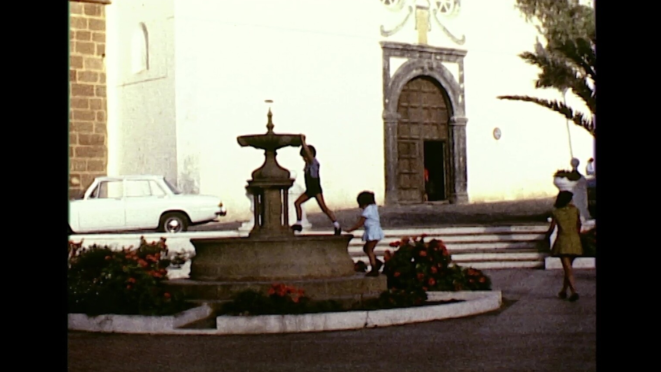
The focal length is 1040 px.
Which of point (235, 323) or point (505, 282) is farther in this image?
point (505, 282)

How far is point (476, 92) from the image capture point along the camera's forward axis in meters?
25.9

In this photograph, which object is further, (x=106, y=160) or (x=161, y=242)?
(x=106, y=160)

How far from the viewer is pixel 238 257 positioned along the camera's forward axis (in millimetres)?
10456

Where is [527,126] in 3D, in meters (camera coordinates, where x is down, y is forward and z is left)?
(-1.56, 27.02, -5.14)

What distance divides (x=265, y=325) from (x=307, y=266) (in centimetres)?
157

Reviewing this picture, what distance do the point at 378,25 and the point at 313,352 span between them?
640 inches

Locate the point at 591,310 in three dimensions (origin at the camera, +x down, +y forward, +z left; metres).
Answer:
(1.20, 10.02, -2.52)

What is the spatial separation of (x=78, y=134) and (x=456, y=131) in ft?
30.5

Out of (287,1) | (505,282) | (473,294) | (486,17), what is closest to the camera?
(473,294)

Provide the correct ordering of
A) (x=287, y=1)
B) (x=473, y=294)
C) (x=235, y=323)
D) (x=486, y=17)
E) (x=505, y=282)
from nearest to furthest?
(x=235, y=323)
(x=473, y=294)
(x=505, y=282)
(x=287, y=1)
(x=486, y=17)

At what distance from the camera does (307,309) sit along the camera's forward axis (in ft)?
30.7

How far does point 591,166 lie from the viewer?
27.9 metres

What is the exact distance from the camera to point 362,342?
8160mm

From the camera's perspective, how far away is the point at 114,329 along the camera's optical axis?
9318 millimetres

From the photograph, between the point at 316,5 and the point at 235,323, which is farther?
the point at 316,5

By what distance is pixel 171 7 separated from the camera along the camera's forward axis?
64.4 feet

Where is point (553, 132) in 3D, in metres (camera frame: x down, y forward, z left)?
(-1.45, 27.96, -6.02)

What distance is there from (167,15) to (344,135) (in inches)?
188

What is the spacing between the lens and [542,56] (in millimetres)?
14531

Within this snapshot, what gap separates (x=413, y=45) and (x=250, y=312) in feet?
51.6

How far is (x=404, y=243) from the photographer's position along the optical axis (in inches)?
448

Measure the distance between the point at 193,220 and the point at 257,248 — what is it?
739cm
